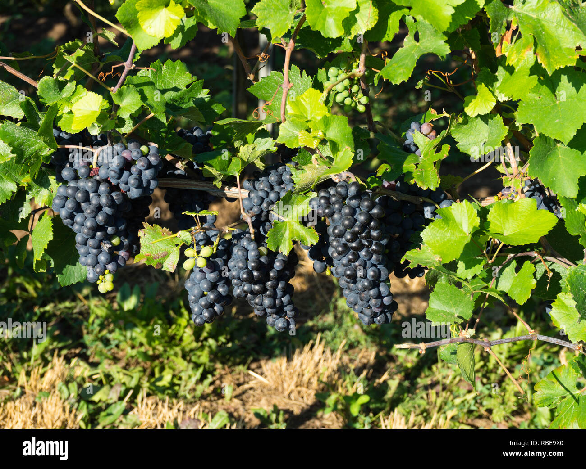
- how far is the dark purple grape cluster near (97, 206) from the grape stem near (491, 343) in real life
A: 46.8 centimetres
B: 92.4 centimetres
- A
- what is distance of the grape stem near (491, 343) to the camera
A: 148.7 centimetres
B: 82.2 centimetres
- B
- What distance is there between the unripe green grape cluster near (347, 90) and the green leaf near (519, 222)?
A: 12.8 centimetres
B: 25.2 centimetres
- B
